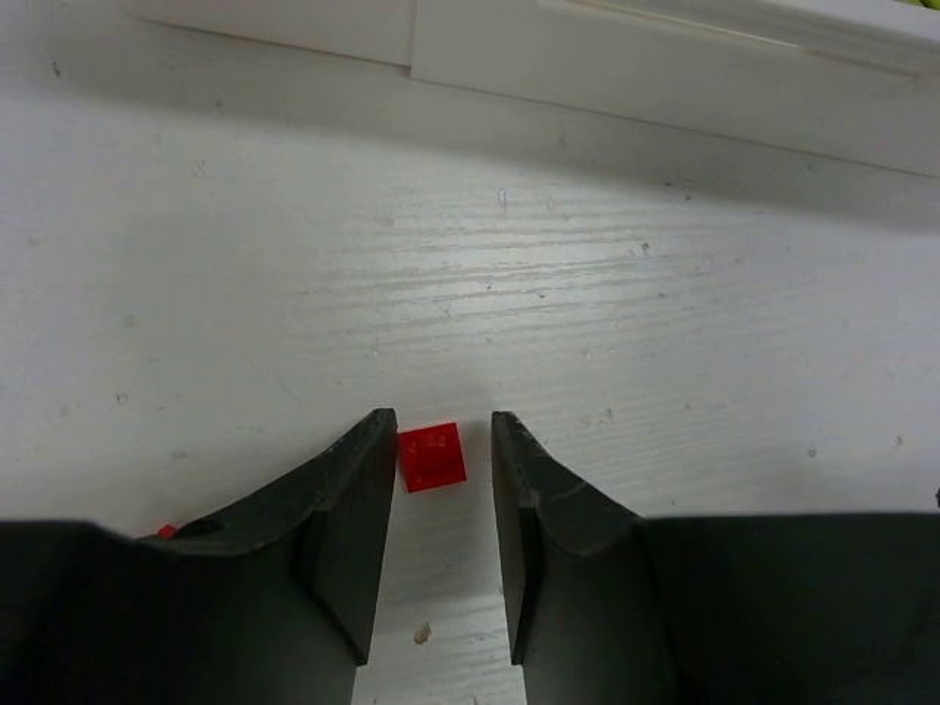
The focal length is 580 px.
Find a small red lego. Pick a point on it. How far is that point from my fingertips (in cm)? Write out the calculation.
Where the fingertips would meet: pixel (450, 423), depth ≈ 14.9 cm
Small red lego: pixel (429, 451), depth ≈ 15.2 cm
Forward = object depth - fingertip depth = 15.2 - 14.9 = 0.3 cm
Right of the fingertips ≈ -0.6 cm
Down from the fingertips ≈ 0.8 cm
Straight-line distance = √(forward² + right² + down²) = √(0.3² + (-0.6)² + 0.8²) = 1.0 cm
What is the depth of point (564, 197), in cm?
16.8
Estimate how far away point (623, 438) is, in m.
0.167
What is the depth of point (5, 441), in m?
0.137
